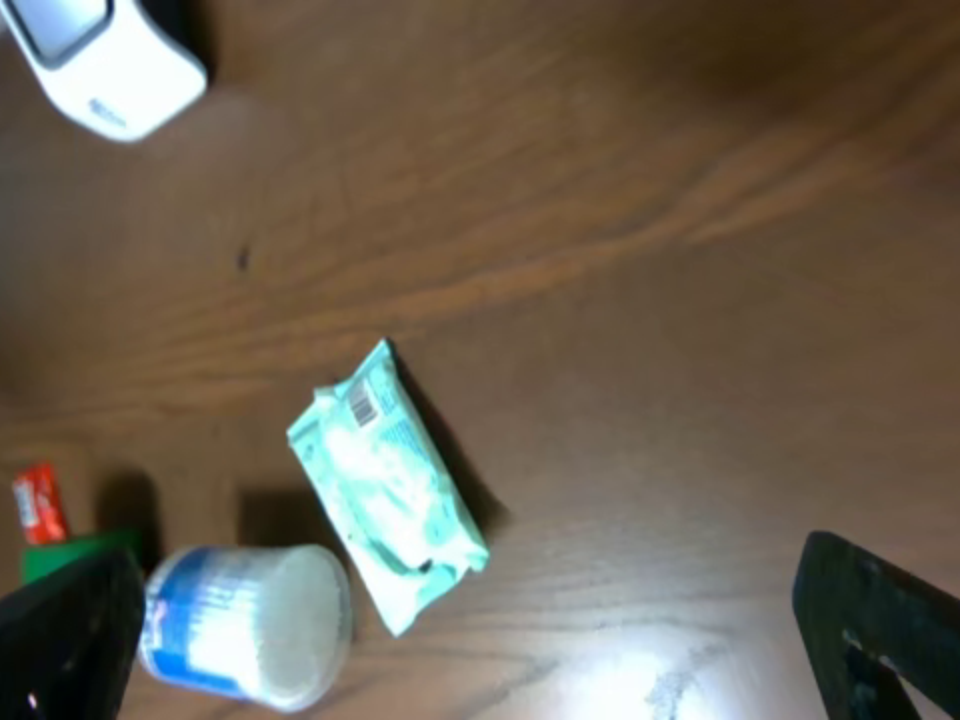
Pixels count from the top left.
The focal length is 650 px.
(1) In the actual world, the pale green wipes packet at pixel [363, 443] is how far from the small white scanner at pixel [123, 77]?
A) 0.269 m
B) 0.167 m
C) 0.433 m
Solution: A
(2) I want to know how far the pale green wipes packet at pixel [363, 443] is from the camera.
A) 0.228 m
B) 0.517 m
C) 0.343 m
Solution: C
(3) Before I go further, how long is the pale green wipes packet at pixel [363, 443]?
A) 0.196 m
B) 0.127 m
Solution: B
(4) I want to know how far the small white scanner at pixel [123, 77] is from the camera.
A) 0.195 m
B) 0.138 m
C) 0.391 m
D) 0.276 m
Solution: C
